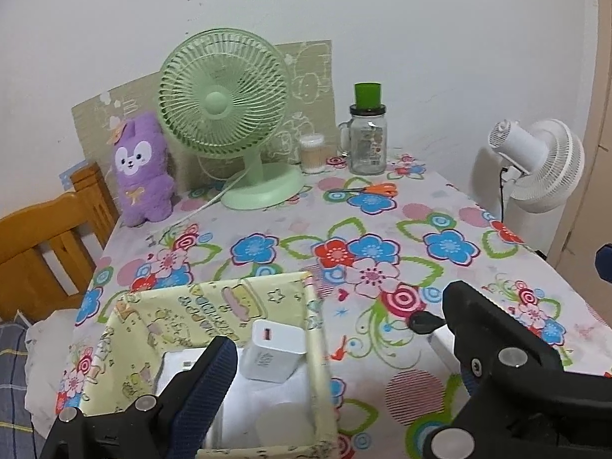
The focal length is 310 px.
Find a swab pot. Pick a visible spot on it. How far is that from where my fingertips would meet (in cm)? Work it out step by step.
Where the fingertips would meet: at (345, 335), depth ≈ 13.1 cm
Swab pot: at (312, 154), depth ≈ 62.2 cm
Ahead = object depth - fingertip depth = 62.2 - 13.1 = 49.1 cm
Right of the fingertips ≈ -7.0 cm
Down from the fingertips ≈ -24.8 cm
Straight-line distance = √(ahead² + right² + down²) = √(49.1² + (-7.0)² + (-24.8)²) = 55.5 cm
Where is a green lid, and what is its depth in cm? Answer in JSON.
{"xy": [368, 96], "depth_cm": 52.7}
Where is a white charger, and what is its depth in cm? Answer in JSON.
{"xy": [273, 352], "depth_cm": 23.5}
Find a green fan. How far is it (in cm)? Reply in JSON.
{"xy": [226, 106], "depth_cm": 38.0}
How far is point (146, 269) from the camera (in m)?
0.423
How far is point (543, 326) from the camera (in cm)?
30.5
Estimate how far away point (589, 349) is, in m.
0.268
